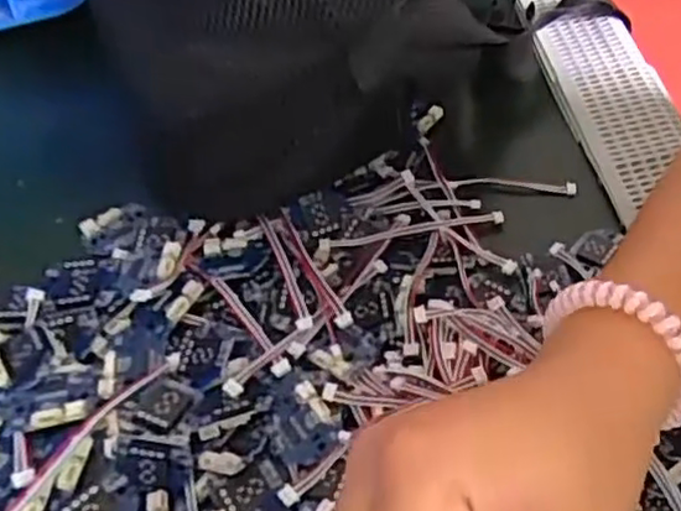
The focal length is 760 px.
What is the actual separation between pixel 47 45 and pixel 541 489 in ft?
1.195

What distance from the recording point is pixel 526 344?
0.303 m

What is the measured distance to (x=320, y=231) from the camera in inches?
13.91

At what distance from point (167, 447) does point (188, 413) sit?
0.014 meters

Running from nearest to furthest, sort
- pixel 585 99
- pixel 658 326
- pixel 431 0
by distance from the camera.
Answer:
pixel 658 326
pixel 431 0
pixel 585 99

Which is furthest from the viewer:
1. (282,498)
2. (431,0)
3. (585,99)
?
(585,99)

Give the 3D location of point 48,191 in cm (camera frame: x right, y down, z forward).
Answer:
(-13.5, -3.3, 40.0)

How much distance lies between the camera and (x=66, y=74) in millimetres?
421

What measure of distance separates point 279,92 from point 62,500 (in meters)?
0.178

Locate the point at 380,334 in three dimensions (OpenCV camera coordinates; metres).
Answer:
(0.018, 0.031, 0.316)

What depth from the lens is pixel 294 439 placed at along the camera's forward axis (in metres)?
0.297

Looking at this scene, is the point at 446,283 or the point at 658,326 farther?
the point at 446,283

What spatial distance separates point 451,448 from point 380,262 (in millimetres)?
158

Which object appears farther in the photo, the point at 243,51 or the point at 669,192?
the point at 243,51

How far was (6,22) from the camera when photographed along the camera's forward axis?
0.447 m

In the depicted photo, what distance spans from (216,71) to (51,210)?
0.344 ft

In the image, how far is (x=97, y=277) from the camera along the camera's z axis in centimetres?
35.7

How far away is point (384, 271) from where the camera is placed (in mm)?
341

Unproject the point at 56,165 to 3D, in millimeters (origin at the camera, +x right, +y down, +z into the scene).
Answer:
(-133, -46, 402)

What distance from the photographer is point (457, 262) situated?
337 mm

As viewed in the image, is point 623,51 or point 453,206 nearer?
point 453,206

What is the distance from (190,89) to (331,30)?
0.224 ft

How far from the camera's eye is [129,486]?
303 millimetres
